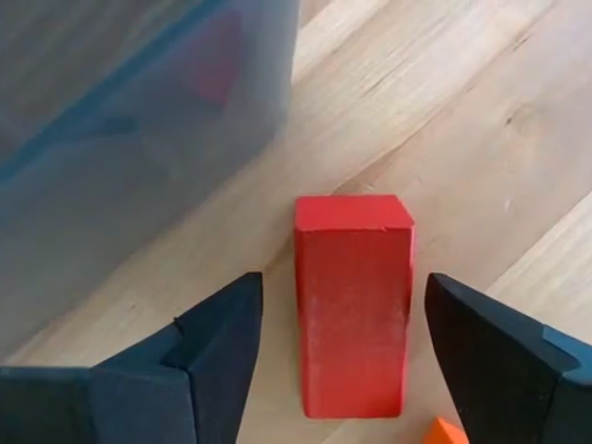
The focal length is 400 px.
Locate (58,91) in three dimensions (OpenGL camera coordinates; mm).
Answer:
(-76, 42, -129)

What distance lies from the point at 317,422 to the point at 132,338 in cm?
6.1

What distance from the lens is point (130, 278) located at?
4.81 inches

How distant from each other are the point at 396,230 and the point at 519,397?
4.6 centimetres

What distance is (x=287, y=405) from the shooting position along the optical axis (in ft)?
0.39

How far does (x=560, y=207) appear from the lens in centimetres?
11.9

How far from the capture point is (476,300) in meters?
0.08

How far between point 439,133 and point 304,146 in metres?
0.04

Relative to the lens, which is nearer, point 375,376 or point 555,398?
point 555,398

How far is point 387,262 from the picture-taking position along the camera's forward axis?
10.1cm

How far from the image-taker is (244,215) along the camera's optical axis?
0.12 m

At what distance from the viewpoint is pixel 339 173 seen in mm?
122

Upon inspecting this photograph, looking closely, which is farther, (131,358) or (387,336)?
(387,336)

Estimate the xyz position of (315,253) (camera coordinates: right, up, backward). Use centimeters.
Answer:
(0.5, -0.8, -10.2)

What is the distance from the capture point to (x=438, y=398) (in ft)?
0.39

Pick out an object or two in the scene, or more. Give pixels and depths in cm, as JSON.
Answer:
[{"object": "small red plastic brick", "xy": [353, 302], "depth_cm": 10.4}]

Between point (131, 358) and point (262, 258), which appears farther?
point (262, 258)

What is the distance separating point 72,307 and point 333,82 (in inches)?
4.16
